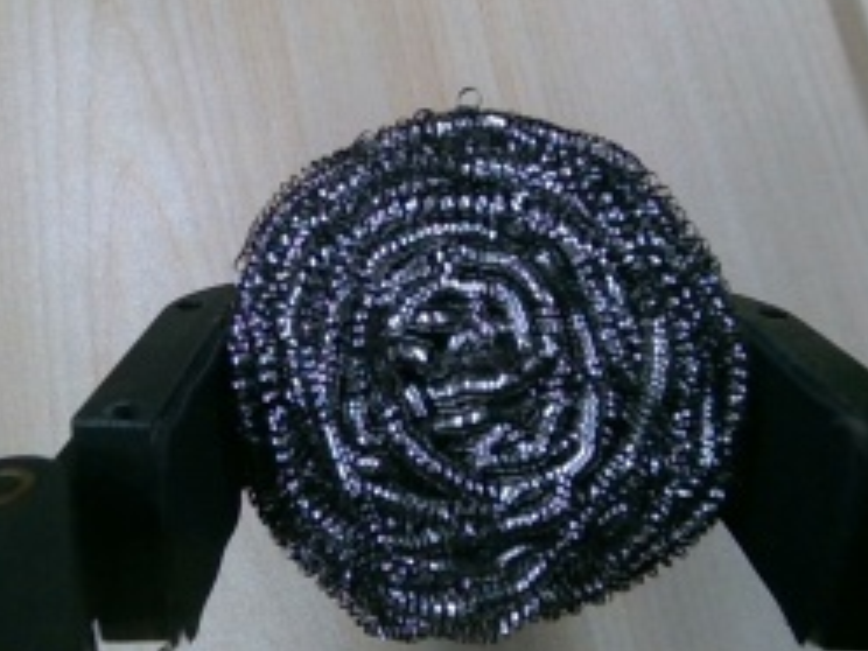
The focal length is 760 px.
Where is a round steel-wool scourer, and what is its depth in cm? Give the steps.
Location: (491, 358)
Endpoints: (393, 129), (567, 609)
Size in pixels = sqrt((567 - 393)^2 + (609 - 129)^2) = 511 px
True size: about 5.3 cm
Distance from the camera = focal length * true size / size in pixels = 760 * 5.3 / 511 = 7.9 cm
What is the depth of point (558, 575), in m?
0.08
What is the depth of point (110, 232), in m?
0.16
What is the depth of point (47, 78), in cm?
16.2
